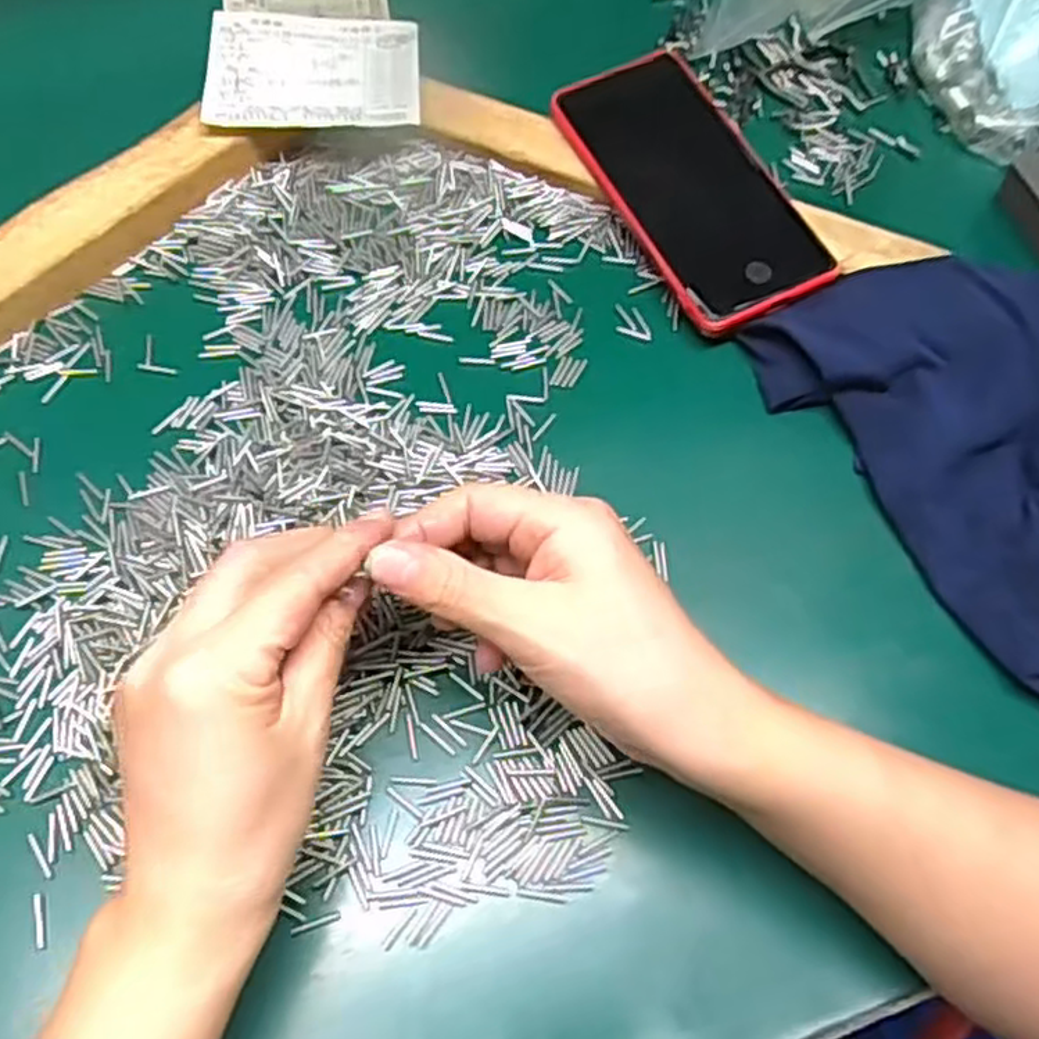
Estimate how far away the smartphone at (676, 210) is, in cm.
45.7
